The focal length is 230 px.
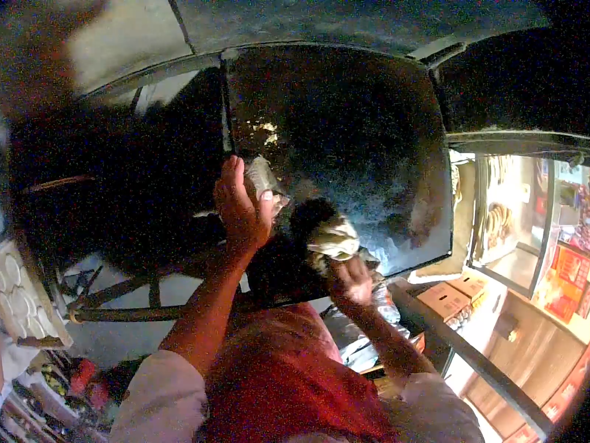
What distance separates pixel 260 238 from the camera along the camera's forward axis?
1.276ft

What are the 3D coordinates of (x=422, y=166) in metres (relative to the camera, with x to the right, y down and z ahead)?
(0.346, -0.147, 0.529)

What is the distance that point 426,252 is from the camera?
572 millimetres

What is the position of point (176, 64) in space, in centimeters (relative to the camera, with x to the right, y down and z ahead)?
(-27.4, -38.5, 39.2)

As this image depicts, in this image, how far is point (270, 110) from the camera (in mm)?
434

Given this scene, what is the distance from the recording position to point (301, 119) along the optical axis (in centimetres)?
44.8

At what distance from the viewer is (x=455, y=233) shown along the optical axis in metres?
0.874

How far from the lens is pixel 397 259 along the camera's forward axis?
0.552 metres

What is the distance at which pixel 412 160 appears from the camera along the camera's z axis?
1.709 feet

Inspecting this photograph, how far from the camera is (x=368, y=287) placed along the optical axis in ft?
1.467

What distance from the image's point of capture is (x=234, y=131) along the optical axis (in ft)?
1.418

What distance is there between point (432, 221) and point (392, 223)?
6.11 inches

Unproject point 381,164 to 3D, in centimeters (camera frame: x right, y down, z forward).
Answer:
(20.8, -13.6, 50.3)
